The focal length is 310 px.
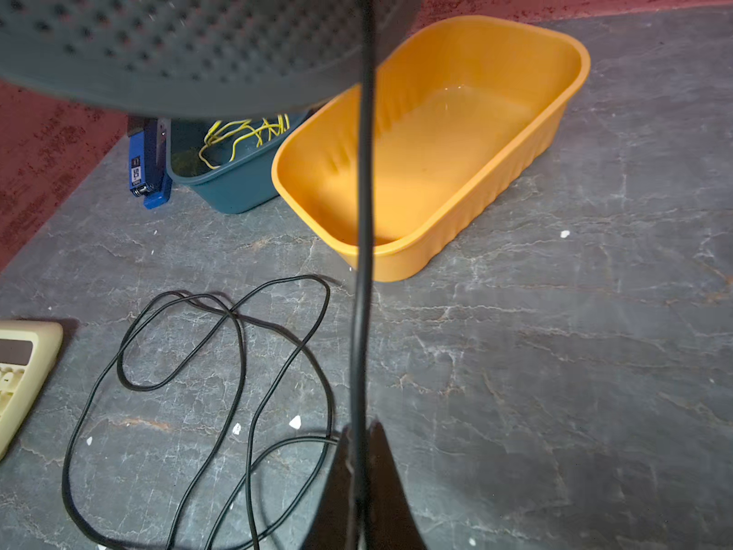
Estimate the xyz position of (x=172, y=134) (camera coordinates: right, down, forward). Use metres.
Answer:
(-0.218, -0.148, 0.336)

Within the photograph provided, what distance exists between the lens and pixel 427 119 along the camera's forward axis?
12.96 inches

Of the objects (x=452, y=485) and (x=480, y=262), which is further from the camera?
(x=480, y=262)

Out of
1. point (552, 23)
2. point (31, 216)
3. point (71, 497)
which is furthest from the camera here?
point (31, 216)

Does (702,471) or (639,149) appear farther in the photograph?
(639,149)

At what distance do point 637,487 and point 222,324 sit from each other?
0.996ft

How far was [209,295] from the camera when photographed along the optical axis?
0.937 ft

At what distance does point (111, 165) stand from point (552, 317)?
62.0 centimetres

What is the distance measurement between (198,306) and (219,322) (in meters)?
0.031

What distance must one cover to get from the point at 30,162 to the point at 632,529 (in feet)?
2.553

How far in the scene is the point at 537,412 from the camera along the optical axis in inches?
7.66

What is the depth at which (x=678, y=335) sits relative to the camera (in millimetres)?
195

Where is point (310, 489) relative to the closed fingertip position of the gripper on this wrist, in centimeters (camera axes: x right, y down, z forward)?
(-3.3, 8.3, 11.0)

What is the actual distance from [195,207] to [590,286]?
0.404 m

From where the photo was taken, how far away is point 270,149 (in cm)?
28.1

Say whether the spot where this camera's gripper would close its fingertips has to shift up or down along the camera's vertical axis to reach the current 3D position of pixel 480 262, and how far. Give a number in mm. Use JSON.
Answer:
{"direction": "up", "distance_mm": 58}

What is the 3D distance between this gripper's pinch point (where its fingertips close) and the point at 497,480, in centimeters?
13.5

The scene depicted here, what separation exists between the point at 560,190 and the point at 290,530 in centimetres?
30.6

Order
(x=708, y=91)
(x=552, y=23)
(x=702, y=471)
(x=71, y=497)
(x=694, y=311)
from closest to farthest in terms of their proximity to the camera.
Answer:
(x=702, y=471)
(x=694, y=311)
(x=71, y=497)
(x=708, y=91)
(x=552, y=23)

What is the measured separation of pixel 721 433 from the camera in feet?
0.562

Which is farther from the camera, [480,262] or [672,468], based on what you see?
[480,262]

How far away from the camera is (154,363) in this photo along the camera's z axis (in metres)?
0.281

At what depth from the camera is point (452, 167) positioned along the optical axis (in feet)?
0.965

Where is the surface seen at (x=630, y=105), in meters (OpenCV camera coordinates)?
(0.234, -0.142, 0.279)

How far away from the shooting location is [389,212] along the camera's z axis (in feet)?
0.946

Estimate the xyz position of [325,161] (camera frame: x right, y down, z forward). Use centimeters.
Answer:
(-4.1, -10.8, 30.9)

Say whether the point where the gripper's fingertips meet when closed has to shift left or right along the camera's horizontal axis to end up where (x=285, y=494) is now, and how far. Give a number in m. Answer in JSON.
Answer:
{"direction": "left", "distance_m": 0.050}
